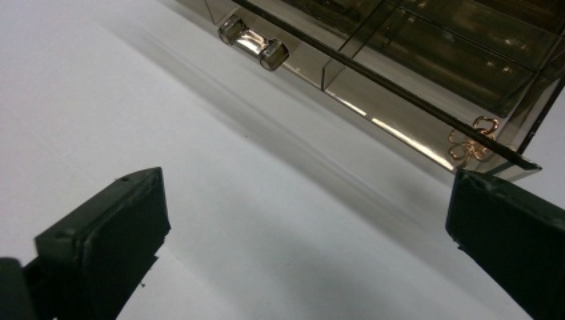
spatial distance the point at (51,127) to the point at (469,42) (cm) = 25.9
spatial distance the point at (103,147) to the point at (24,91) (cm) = 7.6
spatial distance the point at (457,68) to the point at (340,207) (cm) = 10.9
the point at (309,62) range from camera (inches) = 4.7
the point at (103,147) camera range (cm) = 16.7
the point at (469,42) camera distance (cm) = 17.4
